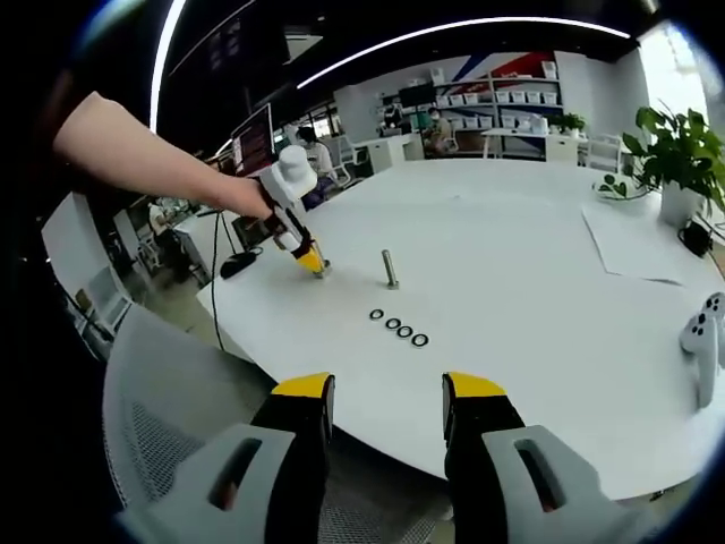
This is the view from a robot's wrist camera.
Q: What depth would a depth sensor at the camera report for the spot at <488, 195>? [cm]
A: 57.8 cm.
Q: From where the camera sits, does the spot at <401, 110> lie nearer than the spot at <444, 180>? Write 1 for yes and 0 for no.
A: 0
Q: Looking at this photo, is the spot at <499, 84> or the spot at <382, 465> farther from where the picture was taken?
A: The spot at <499, 84>.
